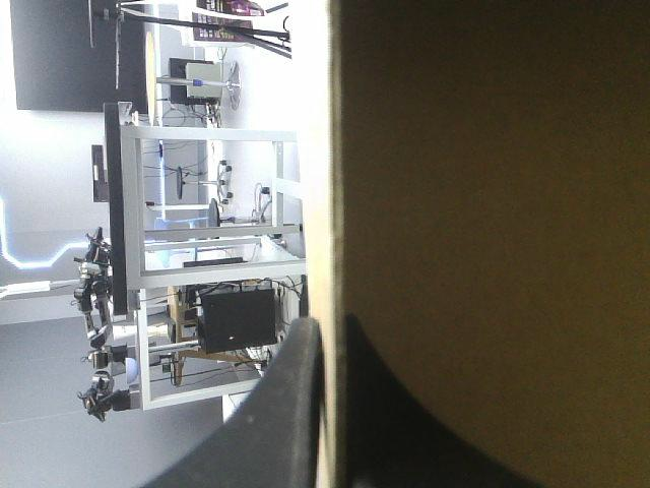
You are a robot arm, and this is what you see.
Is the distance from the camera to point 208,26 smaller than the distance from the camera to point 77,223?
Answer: Yes.
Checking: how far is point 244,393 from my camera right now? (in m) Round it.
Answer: 2.7 m.
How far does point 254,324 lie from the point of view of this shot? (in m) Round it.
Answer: 3.0 m.
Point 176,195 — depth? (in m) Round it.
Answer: 4.7 m.
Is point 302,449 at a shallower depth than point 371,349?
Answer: Yes.
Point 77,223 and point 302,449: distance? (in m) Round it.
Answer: 4.6 m.
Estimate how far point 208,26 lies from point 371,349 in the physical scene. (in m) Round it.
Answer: 2.5 m.
